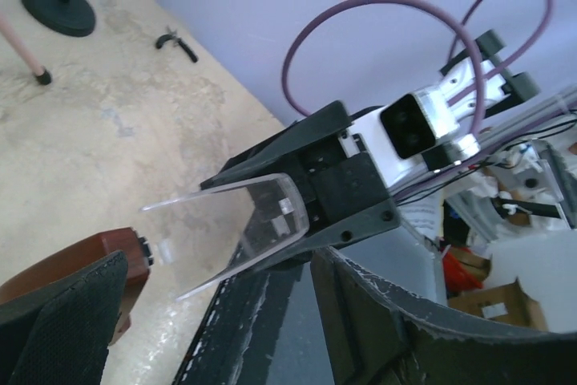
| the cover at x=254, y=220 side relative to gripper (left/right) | right |
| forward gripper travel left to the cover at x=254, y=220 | 2 inches |
